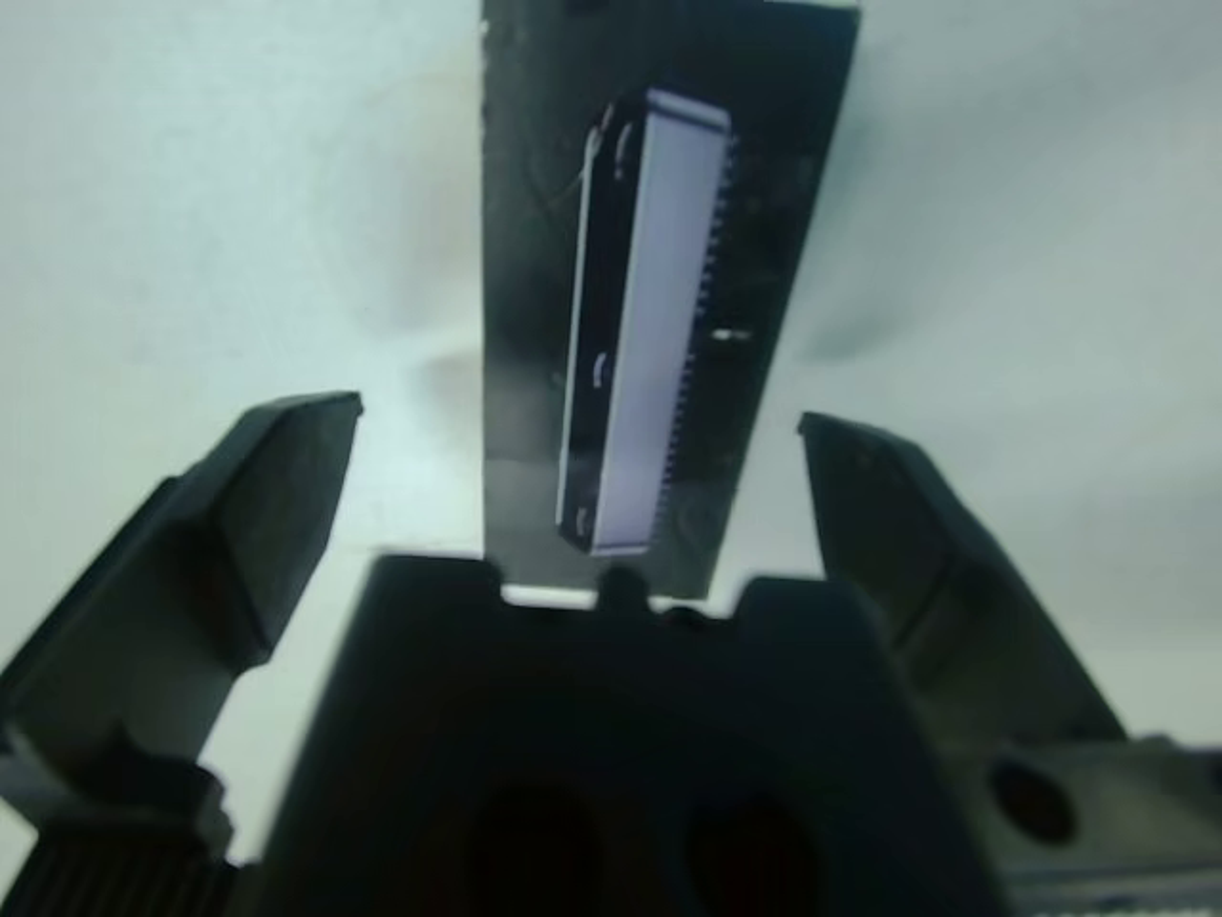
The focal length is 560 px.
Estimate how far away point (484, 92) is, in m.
0.083
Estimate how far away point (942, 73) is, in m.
0.100
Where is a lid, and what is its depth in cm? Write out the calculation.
Position in the image: (659, 308)
Edges: (602, 554), (665, 92)
Size in the image = √((665 − 602)² + (554 − 92)²) = 466 px
Physical size ≈ 8.7 cm
Distance from the camera = focal length × physical size / size in the image = 560 × 8.7 / 466 = 10.5 cm
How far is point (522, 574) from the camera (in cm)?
13.1
